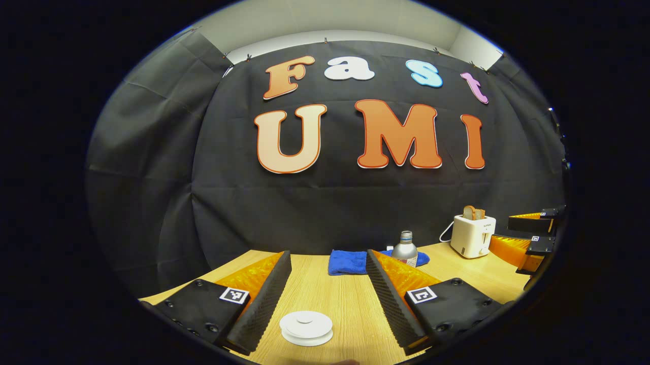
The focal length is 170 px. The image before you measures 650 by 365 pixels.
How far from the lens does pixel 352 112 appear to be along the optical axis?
0.592 m

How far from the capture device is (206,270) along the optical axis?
0.545m

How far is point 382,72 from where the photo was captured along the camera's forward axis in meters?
0.578

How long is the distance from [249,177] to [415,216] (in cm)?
71.6

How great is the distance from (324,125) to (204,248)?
2.815 feet

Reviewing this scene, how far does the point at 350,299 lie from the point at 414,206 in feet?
1.516

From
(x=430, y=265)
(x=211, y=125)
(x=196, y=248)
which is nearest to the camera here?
(x=430, y=265)

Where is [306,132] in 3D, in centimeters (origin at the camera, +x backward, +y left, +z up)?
(-61.6, 7.6, 24.0)

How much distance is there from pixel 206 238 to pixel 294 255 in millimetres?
443

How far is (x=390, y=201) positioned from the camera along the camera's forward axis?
0.591 m

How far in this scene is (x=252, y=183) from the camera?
0.634 m

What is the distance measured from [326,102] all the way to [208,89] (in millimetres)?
702

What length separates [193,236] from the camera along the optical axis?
0.532 metres

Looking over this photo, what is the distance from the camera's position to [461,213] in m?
0.545

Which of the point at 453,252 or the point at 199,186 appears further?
the point at 199,186

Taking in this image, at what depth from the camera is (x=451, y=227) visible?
0.555 meters

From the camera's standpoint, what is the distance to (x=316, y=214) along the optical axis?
62.6cm

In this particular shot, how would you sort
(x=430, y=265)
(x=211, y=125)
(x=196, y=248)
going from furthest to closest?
1. (x=211, y=125)
2. (x=196, y=248)
3. (x=430, y=265)

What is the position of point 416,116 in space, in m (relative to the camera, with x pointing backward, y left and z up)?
(-0.550, -0.382, 0.328)

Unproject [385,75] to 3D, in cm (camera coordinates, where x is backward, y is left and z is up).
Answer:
(-57.8, -29.1, 60.7)

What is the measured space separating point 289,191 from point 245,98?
59.9 cm

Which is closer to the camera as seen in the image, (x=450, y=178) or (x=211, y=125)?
(x=450, y=178)

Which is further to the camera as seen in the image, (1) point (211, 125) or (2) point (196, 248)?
(1) point (211, 125)
